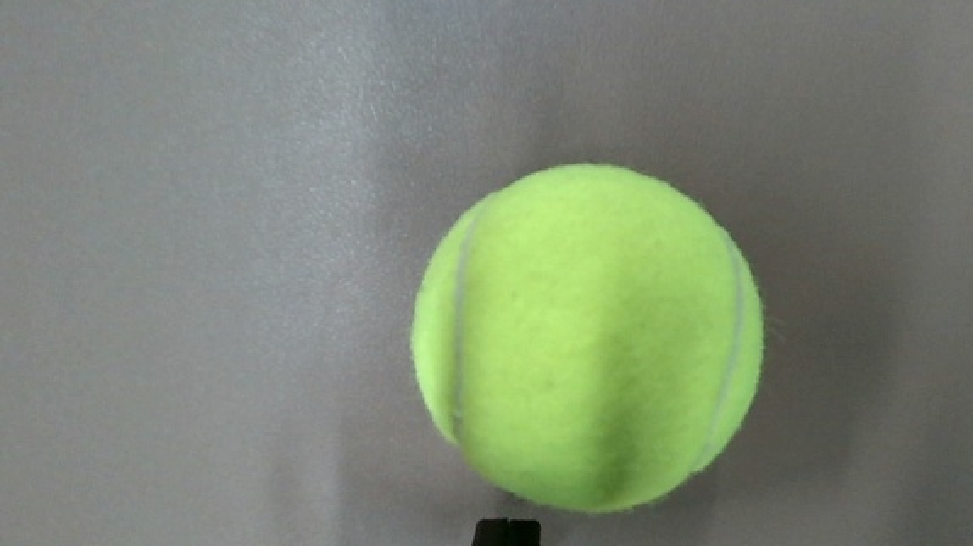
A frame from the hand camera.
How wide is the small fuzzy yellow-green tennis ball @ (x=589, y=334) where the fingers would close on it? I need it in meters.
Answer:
0.063 m
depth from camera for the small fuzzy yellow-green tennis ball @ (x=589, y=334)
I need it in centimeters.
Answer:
11.2 cm
